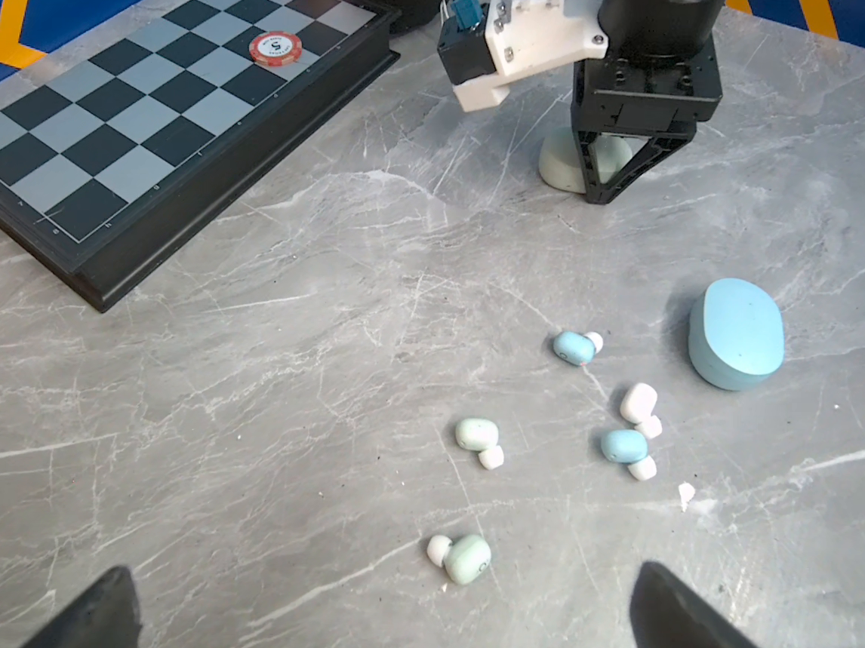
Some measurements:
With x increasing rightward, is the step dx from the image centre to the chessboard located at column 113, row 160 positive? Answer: no
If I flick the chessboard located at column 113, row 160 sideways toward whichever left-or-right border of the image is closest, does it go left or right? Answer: left
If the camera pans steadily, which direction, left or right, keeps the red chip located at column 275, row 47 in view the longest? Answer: left
